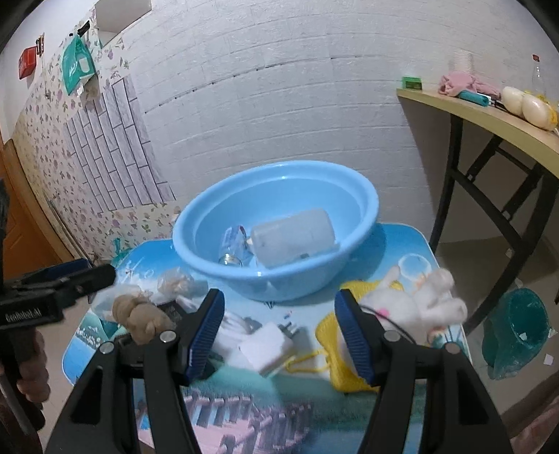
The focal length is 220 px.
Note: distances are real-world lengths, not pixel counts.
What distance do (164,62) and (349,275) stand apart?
2.761ft

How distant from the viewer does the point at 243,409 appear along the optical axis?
15.5 cm

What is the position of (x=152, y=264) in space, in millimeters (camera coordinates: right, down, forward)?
(-244, 70, 375)

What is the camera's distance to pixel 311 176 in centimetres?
35.5

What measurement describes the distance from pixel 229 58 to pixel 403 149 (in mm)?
638

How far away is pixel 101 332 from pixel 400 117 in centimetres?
92.2

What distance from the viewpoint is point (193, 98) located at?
624mm

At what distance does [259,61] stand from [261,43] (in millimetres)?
61

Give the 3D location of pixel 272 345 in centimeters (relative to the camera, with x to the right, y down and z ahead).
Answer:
(-0.6, 11.1, 18.7)

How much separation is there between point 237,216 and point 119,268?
11.84 inches

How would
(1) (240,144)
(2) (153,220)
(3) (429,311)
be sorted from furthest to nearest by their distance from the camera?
(2) (153,220)
(1) (240,144)
(3) (429,311)

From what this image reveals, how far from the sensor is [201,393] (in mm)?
172

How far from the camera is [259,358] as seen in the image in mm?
179

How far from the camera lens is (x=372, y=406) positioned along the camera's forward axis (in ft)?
0.445

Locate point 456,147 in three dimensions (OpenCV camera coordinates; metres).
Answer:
(0.532, -0.246, 0.482)

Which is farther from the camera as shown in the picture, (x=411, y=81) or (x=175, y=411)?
(x=411, y=81)

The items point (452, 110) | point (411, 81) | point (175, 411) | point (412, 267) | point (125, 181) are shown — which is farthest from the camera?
point (125, 181)

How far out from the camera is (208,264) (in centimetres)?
19.2

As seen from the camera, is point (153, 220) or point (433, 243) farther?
point (153, 220)

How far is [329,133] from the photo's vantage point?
25.85 inches

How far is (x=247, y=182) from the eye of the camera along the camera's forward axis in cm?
37.6

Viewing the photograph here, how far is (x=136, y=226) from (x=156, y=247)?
31.55 inches

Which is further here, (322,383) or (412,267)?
(412,267)
